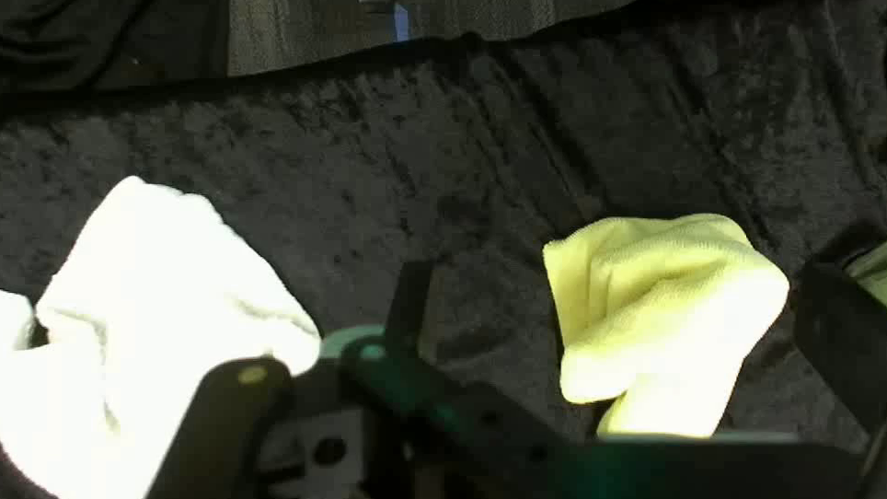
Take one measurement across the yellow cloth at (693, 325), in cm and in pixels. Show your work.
Real size ≈ 11.2 cm
Endpoints: (562, 331), (771, 322)
Size in pixels = √((771 - 562)² + (331 - 322)²) = 209 px
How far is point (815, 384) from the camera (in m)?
0.429
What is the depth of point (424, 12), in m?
1.296
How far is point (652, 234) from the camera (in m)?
0.371
